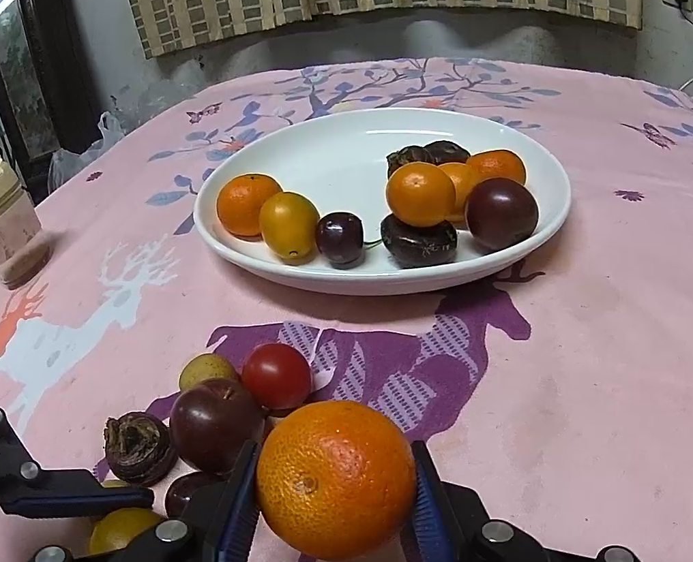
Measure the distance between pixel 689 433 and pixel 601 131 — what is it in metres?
0.360

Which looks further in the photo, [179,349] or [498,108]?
[498,108]

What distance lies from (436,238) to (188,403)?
0.146 metres

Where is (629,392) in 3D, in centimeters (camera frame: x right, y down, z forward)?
(12.7, 4.4, 15.2)

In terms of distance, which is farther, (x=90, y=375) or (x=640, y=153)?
(x=640, y=153)

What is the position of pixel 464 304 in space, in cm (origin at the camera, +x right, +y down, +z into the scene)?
(6.0, 1.1, 21.0)

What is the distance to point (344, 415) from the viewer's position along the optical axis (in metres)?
0.101

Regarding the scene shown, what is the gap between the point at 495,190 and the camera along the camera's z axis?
21.3 cm

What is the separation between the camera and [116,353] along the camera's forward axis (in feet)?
0.745

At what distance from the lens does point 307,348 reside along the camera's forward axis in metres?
0.206

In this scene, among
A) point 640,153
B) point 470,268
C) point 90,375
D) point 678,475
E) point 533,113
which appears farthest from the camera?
point 533,113

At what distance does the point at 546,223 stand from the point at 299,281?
0.139 metres

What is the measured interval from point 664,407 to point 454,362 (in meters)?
0.104

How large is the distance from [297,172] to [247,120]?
21.5 centimetres

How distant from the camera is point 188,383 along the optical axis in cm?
17.6

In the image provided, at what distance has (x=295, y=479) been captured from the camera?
90 mm

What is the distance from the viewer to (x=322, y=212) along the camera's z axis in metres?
0.297

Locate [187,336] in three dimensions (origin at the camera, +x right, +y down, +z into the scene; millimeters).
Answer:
(-90, 30, 225)

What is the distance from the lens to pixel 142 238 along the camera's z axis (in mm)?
331

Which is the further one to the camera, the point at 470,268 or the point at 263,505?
the point at 470,268

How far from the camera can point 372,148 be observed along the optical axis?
364 millimetres

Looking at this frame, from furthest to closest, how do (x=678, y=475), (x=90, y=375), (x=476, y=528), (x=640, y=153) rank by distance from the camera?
(x=640, y=153), (x=90, y=375), (x=678, y=475), (x=476, y=528)

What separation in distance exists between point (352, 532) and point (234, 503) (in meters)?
0.028
